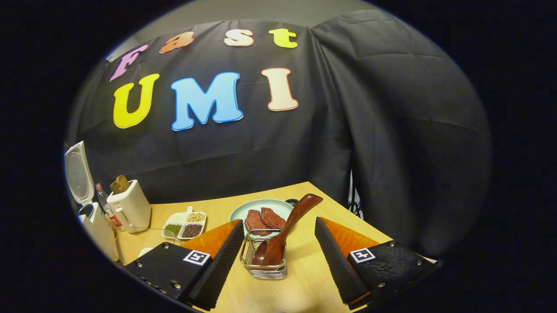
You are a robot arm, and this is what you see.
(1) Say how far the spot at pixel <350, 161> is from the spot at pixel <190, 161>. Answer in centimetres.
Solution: Somewhere around 79.1 cm.
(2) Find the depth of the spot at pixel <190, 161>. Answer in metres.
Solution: 0.562 m or so.
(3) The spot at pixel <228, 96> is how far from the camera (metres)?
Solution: I'd estimate 0.582 m.
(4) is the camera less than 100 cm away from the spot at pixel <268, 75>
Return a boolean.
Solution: true
